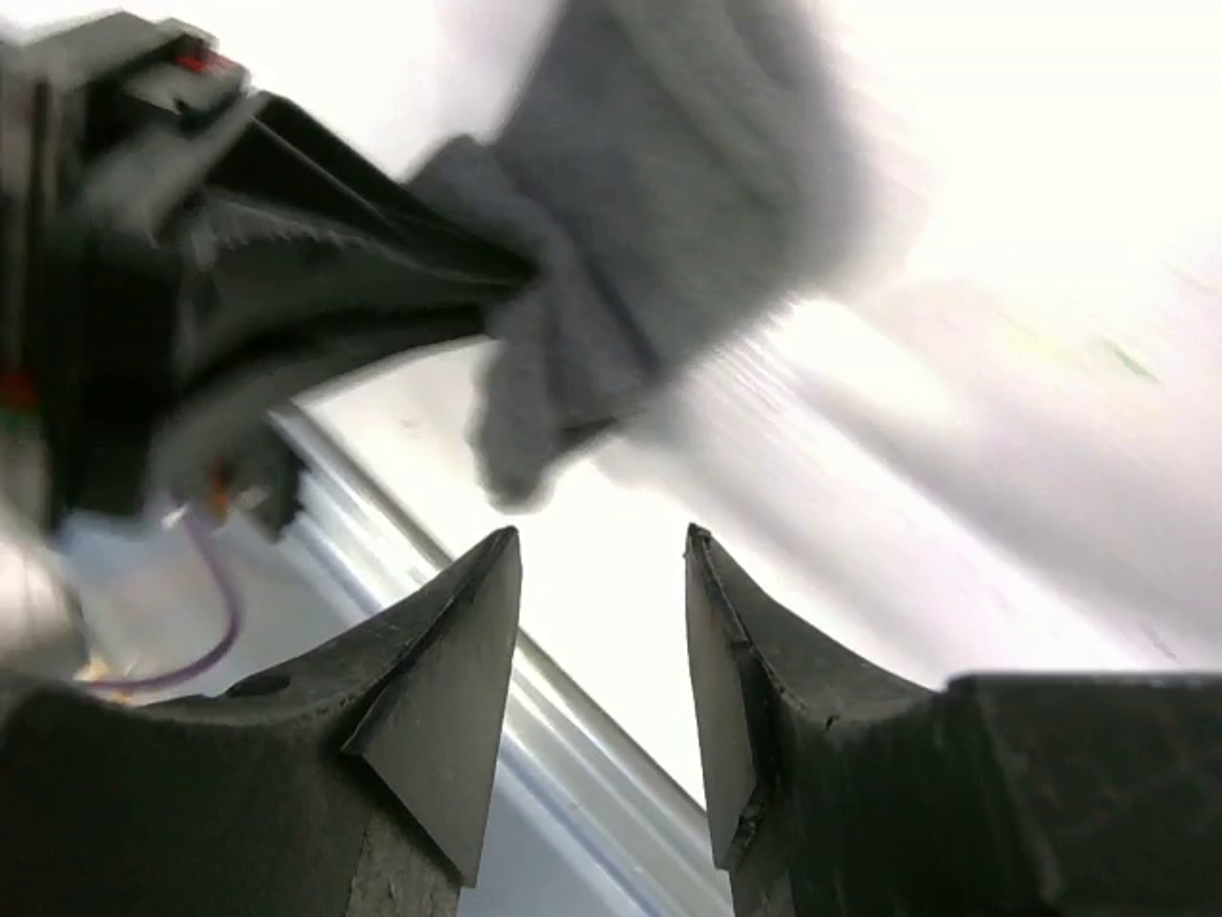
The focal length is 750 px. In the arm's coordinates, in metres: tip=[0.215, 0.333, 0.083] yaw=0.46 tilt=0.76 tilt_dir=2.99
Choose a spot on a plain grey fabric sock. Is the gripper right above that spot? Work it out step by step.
Plain grey fabric sock: pixel (669, 172)
Going straight down, the gripper lands at: (775, 428)
Offset right in the image ≈ -0.033 m
Offset up in the image ≈ 0.062 m
Image right, in the arm's axes = (cos(yaw), sin(yaw)) = (cos(0.46), sin(0.46)) = (0.896, 0.444)
Image up, in the arm's axes = (-sin(yaw), cos(yaw)) = (-0.444, 0.896)
Move = offset right · image right + offset up · image up = -0.033 · (0.896, 0.444) + 0.062 · (-0.444, 0.896) = (-0.057, 0.041) m
Goal = tip + move = (0.215, 0.333) + (-0.057, 0.041) = (0.158, 0.374) m
Length of the move = √((-0.057)² + 0.041²) = 0.070 m
Lined up (within 0.02 m)? 0.070 ≥ 0.02, so no
